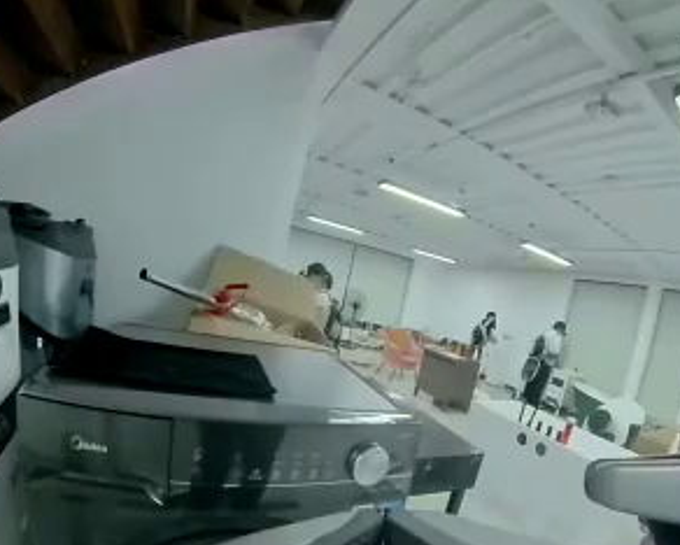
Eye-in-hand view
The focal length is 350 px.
The depth at pixel [164, 504] is 0.39 m.
In this photo, of pixel [215, 315] and pixel [138, 485], the more distant one is pixel [215, 315].
Pixel [303, 33] and pixel [164, 504] are 2.28 m apart.
